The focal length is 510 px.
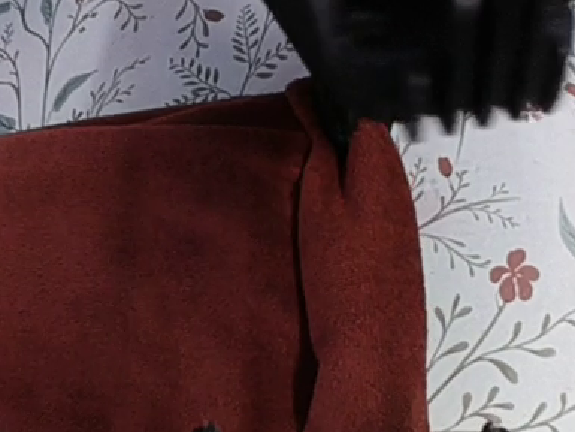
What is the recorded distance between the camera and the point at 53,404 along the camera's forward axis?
0.161 metres

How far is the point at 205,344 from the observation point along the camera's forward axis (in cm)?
16.0

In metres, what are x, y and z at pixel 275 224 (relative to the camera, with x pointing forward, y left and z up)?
(0.171, 0.004, -0.003)

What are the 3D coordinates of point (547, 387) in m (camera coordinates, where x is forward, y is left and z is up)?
(0.145, -0.084, -0.058)

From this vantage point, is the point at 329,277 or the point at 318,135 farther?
the point at 318,135

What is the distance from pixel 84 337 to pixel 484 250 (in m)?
0.143

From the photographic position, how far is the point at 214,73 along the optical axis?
21.5 cm

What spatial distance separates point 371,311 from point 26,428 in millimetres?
130

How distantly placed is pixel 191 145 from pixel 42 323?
0.283 feet

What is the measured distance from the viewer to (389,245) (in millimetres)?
147

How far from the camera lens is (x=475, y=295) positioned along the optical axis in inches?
6.36

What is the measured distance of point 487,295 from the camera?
0.161 metres

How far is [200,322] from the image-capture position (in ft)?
0.535

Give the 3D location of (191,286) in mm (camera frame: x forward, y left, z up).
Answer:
(168, 32, -23)

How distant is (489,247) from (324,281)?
2.47 inches

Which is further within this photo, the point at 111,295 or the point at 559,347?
the point at 111,295

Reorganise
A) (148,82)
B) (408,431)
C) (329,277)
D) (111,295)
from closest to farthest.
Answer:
(408,431) < (329,277) < (111,295) < (148,82)

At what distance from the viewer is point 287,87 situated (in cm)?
19.0

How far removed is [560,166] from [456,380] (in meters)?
0.090

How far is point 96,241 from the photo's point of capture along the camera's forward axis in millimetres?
179

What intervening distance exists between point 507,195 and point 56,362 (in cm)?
17.3

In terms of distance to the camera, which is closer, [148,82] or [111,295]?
[111,295]

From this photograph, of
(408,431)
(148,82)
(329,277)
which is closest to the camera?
(408,431)
